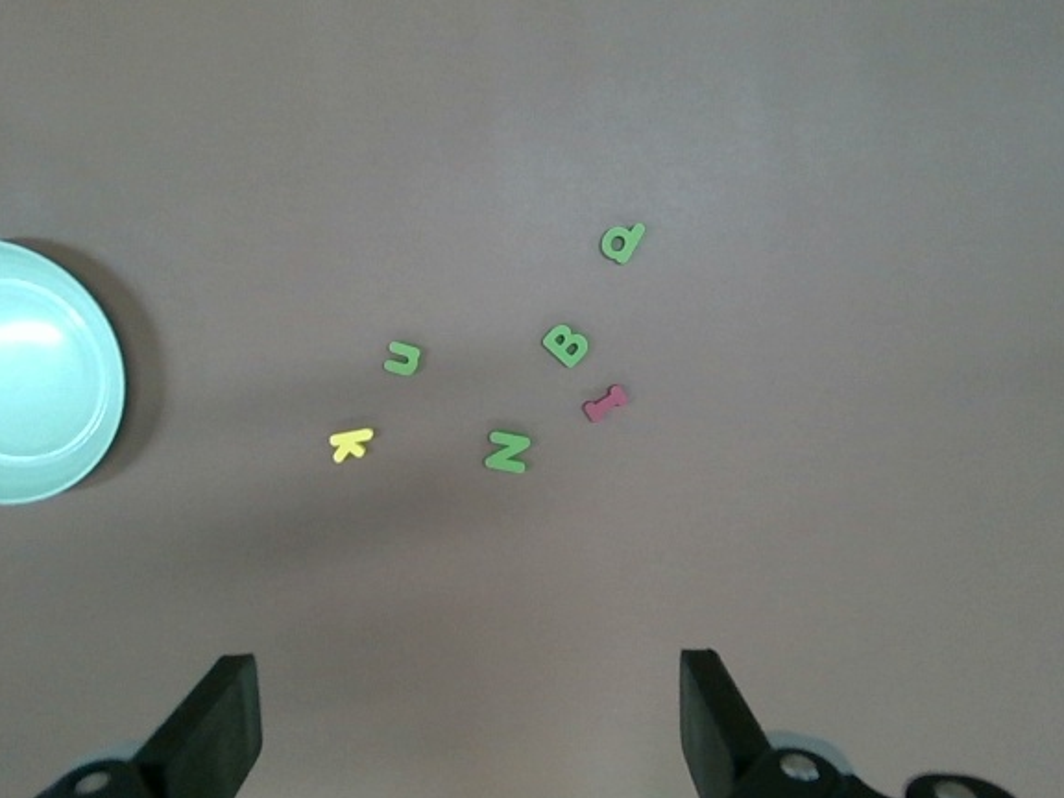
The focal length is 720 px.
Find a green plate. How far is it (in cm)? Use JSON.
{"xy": [23, 366], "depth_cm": 54.4}
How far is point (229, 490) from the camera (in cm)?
56.9
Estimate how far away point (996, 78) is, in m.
0.517
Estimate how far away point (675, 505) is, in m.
0.574
